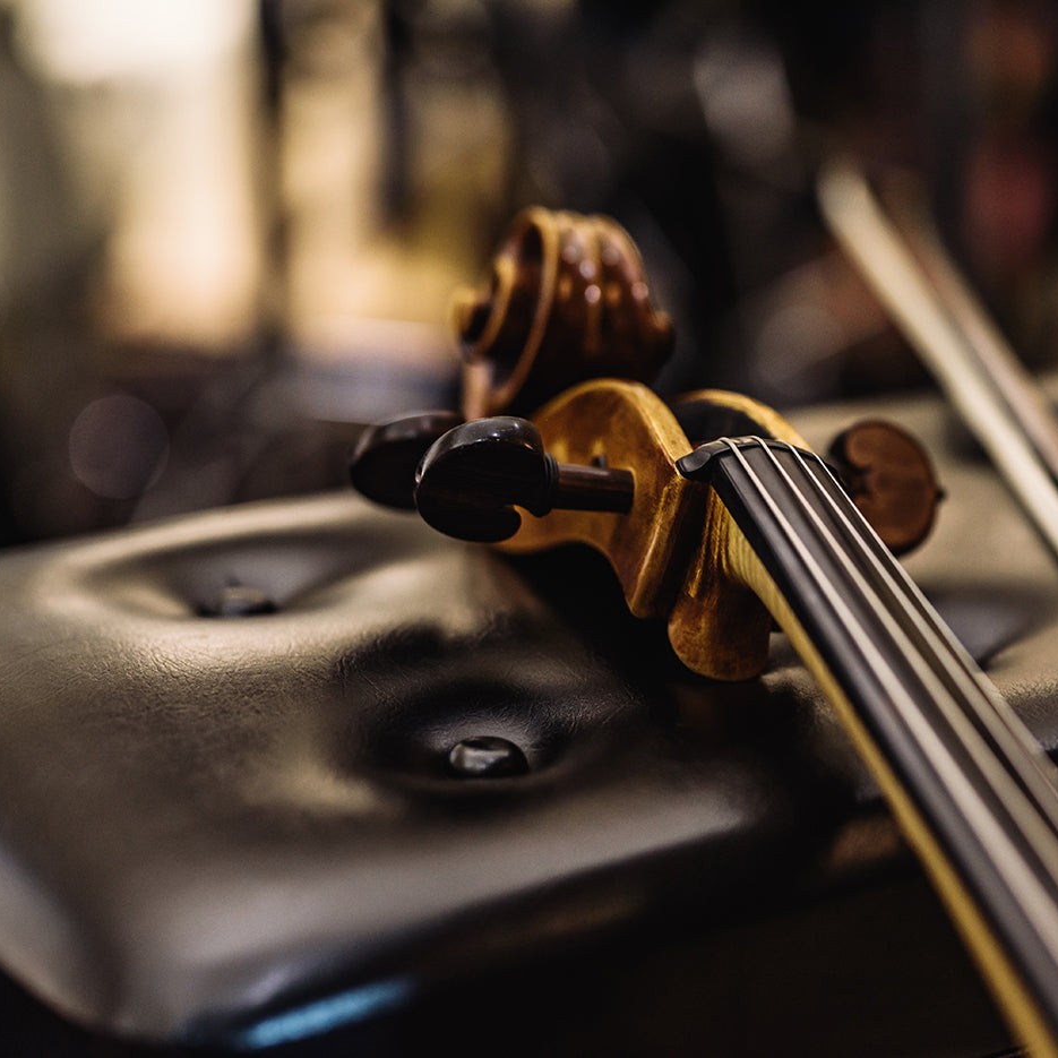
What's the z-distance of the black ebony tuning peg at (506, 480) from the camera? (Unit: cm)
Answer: 42.4
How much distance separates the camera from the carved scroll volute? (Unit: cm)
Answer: 50.1
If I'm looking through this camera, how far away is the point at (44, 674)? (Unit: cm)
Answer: 43.8
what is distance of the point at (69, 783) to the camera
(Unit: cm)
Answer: 39.8
